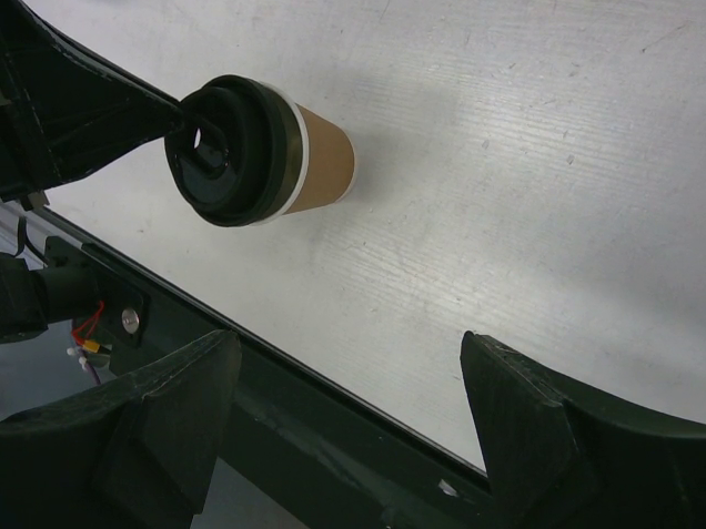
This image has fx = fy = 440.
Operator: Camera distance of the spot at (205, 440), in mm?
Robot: 113 mm
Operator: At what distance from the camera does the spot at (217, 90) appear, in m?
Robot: 0.243 m
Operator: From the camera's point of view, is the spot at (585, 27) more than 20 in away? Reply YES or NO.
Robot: NO
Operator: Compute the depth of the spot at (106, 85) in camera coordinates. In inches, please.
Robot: 8.3 in
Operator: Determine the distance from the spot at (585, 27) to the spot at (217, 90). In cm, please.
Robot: 21.8 cm
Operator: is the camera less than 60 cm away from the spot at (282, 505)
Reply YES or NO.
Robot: YES
